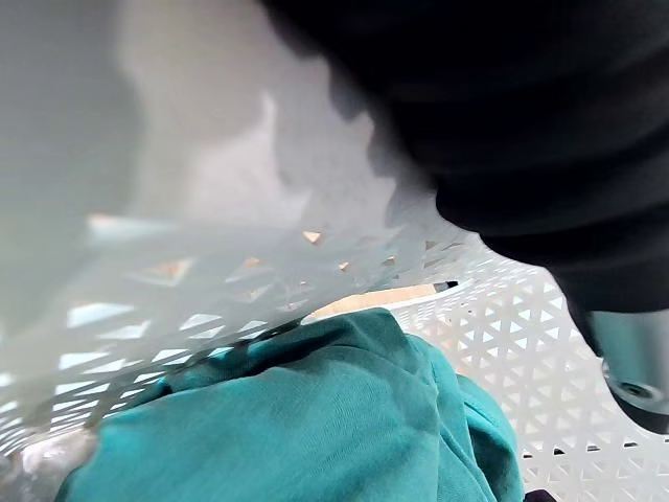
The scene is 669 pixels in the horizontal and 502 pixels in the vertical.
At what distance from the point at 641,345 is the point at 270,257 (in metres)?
0.112

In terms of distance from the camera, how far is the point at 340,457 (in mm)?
99

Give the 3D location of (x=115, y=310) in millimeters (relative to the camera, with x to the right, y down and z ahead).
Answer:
(-51, 11, 72)

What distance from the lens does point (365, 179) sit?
6.2 cm

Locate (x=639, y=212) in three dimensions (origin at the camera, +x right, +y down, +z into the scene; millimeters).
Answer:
(62, -10, 65)

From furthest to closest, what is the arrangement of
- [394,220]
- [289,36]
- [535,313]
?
[535,313], [394,220], [289,36]

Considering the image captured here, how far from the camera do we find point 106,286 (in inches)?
2.50

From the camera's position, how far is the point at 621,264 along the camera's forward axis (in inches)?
3.00

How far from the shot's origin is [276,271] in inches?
3.07

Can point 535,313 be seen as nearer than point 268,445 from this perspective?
No

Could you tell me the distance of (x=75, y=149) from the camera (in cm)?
4.2

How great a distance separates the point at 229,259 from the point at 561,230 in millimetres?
71

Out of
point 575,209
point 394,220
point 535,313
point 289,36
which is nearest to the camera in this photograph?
point 289,36

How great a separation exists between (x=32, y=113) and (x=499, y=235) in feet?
0.261

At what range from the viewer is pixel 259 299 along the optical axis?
0.291 ft

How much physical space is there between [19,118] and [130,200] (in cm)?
1.5

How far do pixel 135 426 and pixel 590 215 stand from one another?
13.4cm

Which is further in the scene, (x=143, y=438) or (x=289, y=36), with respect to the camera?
(x=143, y=438)

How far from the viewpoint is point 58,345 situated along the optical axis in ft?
0.244

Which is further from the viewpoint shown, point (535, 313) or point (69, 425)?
point (535, 313)

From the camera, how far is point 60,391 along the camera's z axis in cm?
8.8

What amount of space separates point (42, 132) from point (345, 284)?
0.080 m

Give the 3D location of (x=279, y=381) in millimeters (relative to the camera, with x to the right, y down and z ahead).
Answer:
(-20, 38, 102)
